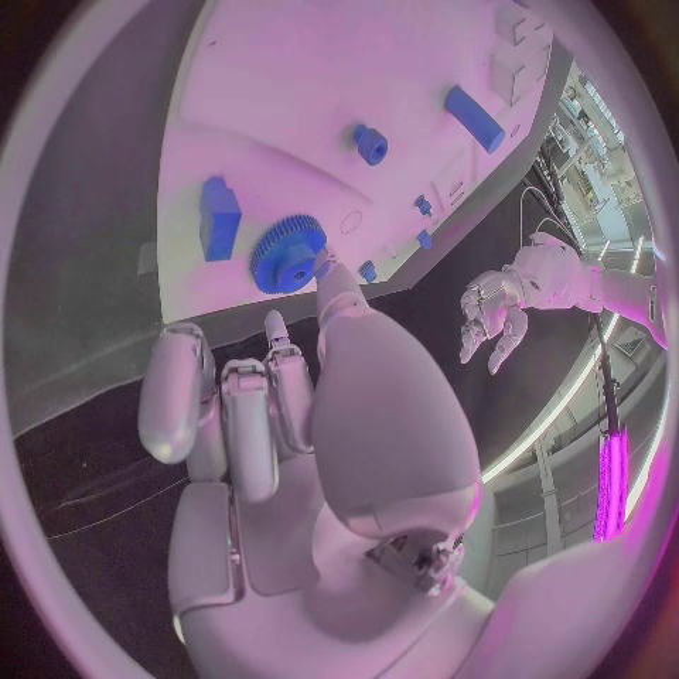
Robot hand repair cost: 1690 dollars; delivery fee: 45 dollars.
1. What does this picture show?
A fisheye view from a robot's wrist shows its pale hand reaching toward blue parts on a light-coloured table, with another robot hand off to the right.
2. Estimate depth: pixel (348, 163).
4.1 inches.
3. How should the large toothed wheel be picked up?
Grip it gently by its rim.
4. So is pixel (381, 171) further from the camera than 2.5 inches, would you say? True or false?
True.
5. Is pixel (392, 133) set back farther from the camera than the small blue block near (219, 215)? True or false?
True.
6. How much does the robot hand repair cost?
The robot hand repair costs 1690 dollars.
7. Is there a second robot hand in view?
Yes, on the right.
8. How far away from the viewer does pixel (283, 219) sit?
4.6 inches.
